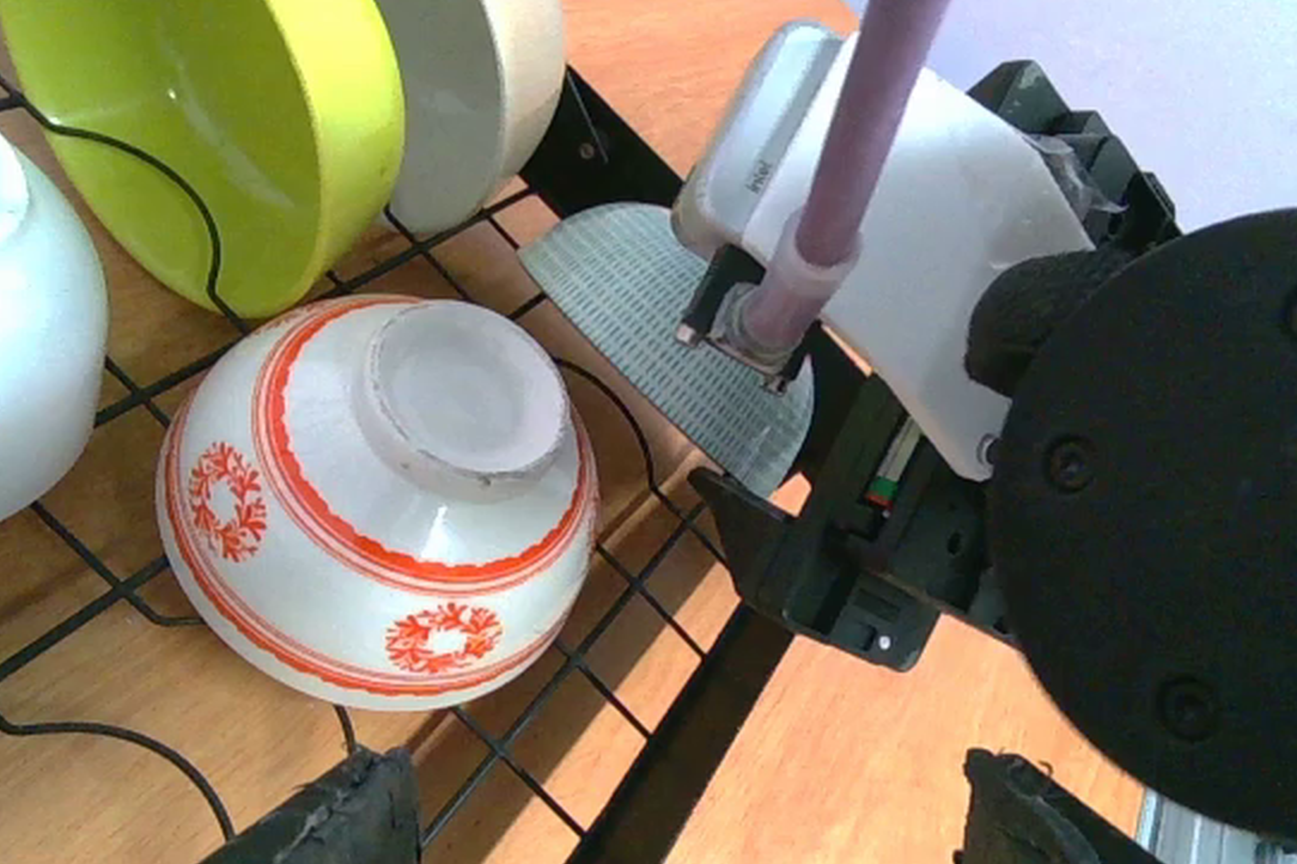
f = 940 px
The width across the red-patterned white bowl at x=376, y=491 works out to 10.4 centimetres.
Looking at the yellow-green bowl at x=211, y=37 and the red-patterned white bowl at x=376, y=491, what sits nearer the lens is the red-patterned white bowl.
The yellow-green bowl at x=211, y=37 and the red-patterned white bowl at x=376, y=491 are 15.0 centimetres apart.
